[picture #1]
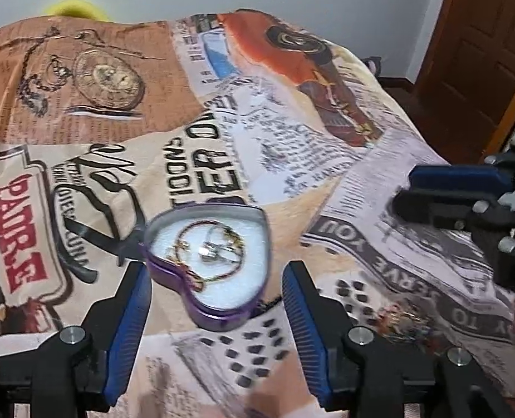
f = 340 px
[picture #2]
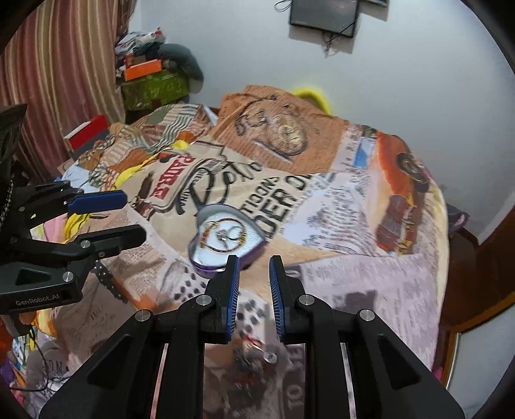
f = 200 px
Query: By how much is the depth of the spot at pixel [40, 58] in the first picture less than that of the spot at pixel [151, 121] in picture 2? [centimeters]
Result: 50.3 centimetres
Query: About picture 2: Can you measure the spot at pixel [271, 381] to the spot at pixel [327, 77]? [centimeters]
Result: 143.0 centimetres
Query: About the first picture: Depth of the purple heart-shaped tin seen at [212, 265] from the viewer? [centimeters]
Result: 25.3 centimetres
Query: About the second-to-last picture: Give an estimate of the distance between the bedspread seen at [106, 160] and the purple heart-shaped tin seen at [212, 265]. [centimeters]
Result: 20.2 centimetres
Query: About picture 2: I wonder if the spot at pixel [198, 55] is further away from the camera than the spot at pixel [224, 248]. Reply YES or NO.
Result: YES
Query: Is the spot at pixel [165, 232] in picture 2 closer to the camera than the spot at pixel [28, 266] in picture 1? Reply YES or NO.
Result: NO
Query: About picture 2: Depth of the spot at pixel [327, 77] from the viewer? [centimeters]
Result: 100.0 centimetres
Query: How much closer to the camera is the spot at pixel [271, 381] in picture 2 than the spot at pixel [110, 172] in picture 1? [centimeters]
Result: 19.3 centimetres
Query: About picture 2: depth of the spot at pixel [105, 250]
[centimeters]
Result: 10.3 centimetres
